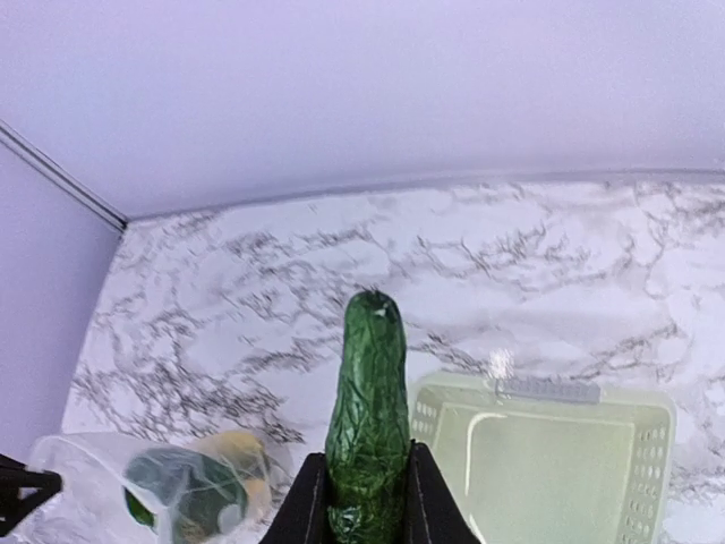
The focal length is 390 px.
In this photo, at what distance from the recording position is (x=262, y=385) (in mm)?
452

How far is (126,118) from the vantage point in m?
0.489

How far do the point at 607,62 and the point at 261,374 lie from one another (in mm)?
511

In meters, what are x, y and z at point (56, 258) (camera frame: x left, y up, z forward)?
(0.626, 0.022, 0.660)

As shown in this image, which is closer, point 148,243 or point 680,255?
point 680,255

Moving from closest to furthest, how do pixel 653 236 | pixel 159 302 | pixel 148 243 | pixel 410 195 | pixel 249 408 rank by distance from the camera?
pixel 653 236, pixel 249 408, pixel 410 195, pixel 159 302, pixel 148 243

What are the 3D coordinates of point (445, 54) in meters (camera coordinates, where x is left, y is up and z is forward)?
(-0.088, 0.203, 0.327)

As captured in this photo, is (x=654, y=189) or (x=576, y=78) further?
(x=654, y=189)

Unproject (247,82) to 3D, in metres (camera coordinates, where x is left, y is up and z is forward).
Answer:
(0.122, 0.216, 0.405)

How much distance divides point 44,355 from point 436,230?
0.784 meters

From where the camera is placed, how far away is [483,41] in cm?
30.3

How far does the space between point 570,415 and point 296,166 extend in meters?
0.452

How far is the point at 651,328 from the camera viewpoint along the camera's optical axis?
301 millimetres

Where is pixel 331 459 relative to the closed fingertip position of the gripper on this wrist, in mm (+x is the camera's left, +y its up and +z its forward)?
(6, 12, -18)

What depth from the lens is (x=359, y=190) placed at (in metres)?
0.530

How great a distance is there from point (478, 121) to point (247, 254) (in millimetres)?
367

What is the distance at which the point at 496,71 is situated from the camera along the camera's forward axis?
0.328m

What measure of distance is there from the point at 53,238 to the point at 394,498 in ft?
2.869

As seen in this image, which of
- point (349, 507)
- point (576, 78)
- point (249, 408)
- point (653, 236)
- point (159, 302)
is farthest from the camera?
point (159, 302)

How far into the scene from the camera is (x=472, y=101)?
0.368 meters

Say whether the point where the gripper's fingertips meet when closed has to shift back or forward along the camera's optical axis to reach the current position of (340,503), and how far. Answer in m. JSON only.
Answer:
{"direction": "back", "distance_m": 0.025}

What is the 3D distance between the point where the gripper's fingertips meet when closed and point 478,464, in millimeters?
282

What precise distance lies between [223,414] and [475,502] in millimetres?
316

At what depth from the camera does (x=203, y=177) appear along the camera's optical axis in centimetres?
59.4

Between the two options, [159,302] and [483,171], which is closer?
[483,171]

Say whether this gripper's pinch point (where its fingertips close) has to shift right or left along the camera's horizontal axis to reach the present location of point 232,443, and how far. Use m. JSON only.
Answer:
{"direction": "left", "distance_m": 0.132}

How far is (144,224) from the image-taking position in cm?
74.4
